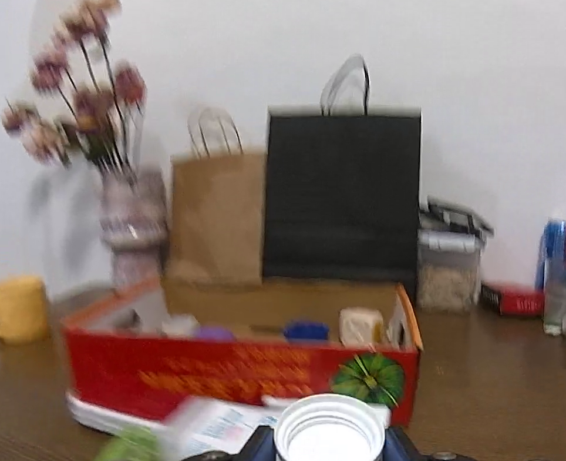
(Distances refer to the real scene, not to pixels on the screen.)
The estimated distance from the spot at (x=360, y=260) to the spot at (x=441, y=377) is 29.9 centimeters.
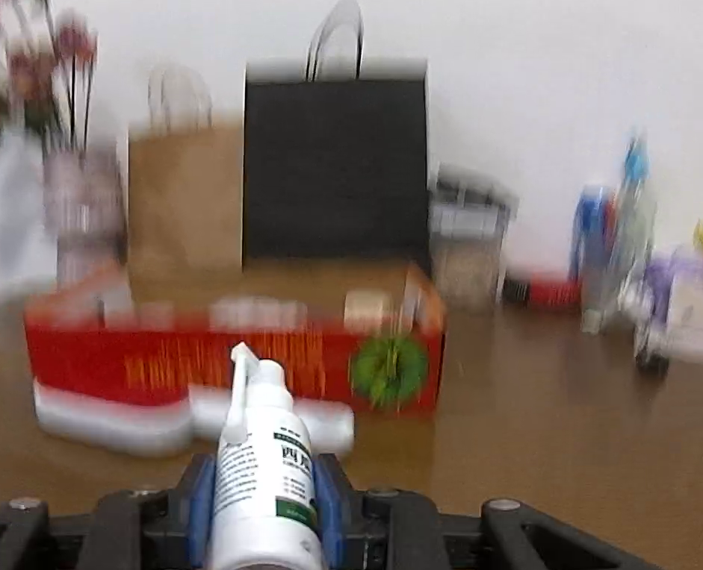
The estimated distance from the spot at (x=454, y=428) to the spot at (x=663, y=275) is 38.1 centimeters.
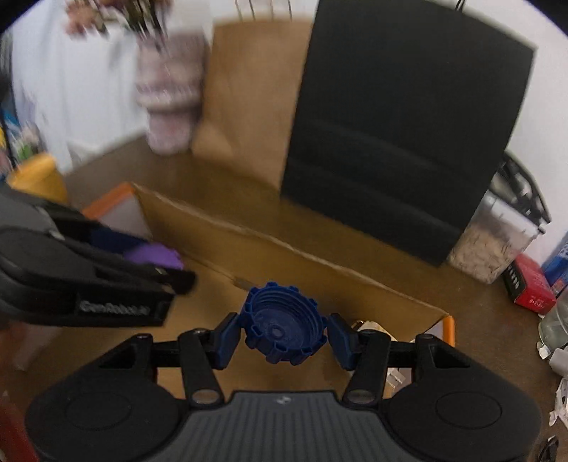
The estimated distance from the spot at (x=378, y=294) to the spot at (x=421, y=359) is 13.0 centimeters.
